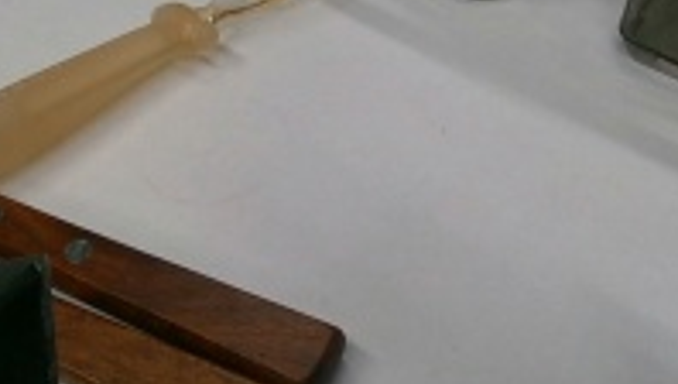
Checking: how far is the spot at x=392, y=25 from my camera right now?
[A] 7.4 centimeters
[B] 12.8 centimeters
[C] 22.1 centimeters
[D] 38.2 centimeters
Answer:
C
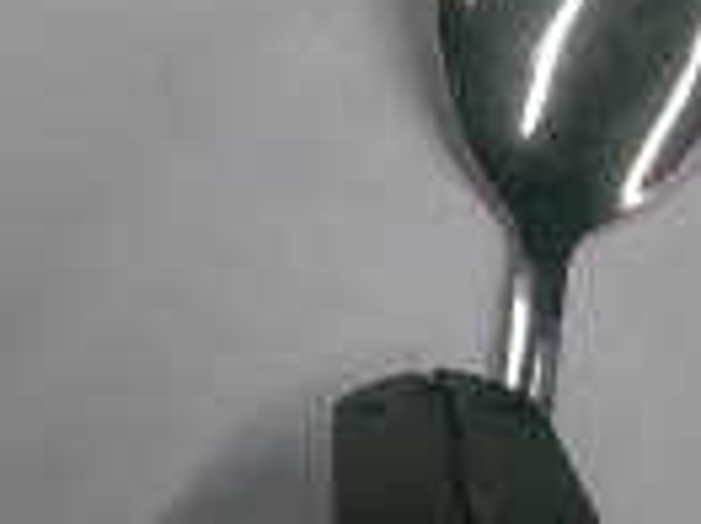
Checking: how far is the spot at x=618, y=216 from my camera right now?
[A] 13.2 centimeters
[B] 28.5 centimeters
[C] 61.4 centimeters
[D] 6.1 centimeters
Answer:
A
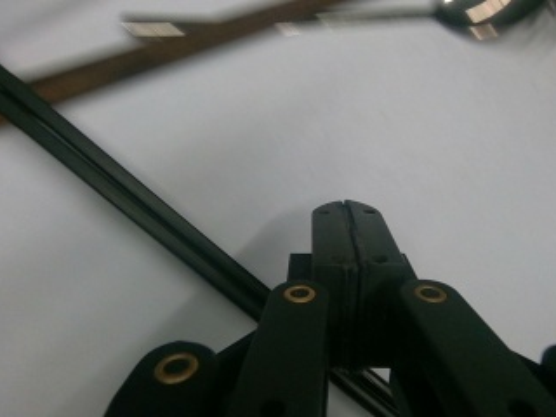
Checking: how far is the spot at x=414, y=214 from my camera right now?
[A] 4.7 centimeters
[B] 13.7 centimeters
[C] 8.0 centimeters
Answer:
B
